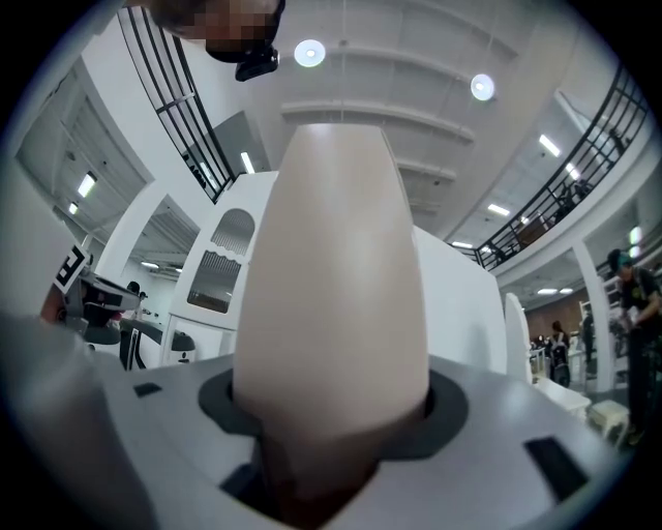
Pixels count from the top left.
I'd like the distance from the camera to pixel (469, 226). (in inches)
About 193.0in
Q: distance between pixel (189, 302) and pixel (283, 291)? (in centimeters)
About 70.8cm
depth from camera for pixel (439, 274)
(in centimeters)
About 152.5cm
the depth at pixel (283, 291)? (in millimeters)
About 68mm
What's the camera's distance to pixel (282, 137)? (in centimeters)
About 341.7cm
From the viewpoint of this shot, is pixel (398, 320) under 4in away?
Yes
